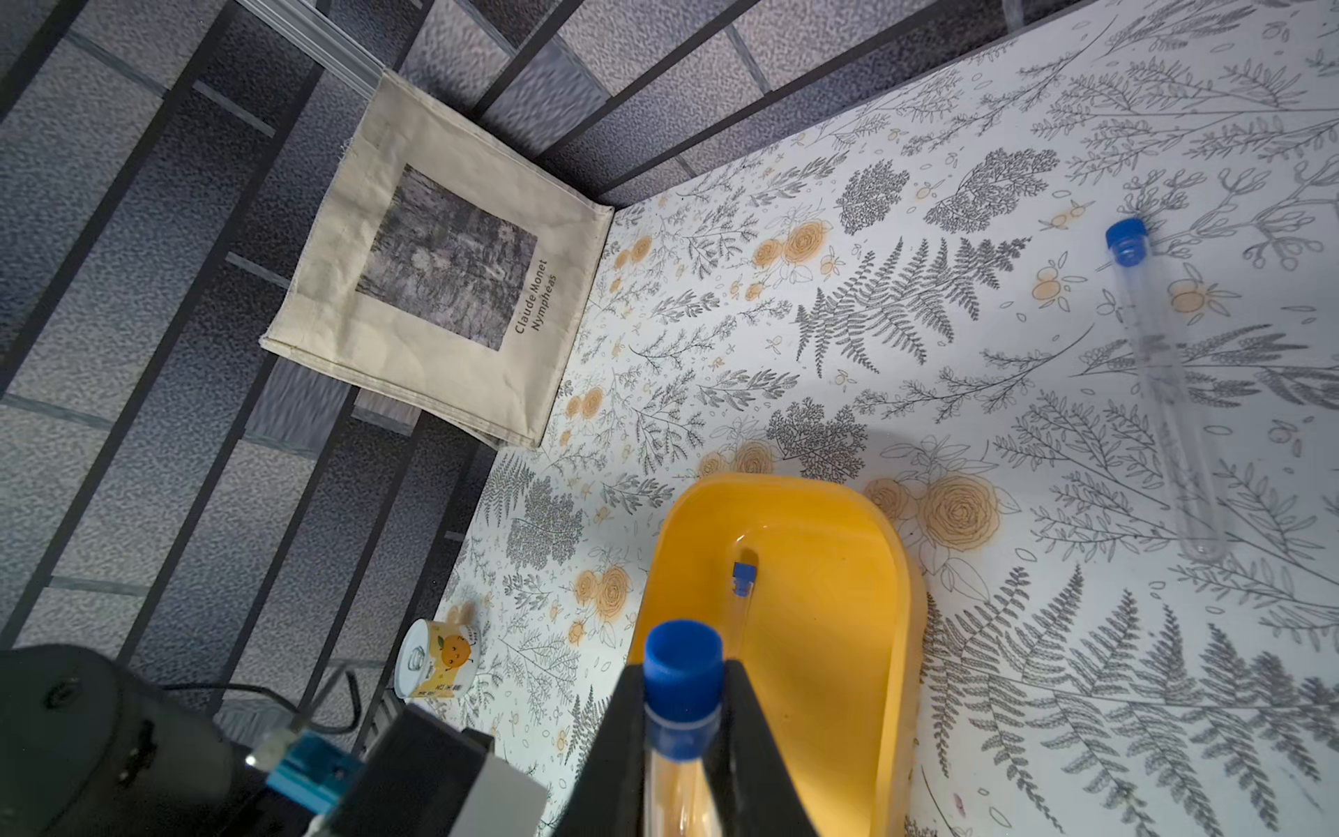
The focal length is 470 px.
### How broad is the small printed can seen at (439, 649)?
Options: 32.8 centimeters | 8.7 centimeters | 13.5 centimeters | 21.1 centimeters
8.7 centimeters

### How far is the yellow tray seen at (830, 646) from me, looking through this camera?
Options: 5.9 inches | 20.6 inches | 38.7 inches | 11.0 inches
11.0 inches

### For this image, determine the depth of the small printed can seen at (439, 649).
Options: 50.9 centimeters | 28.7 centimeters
50.9 centimeters

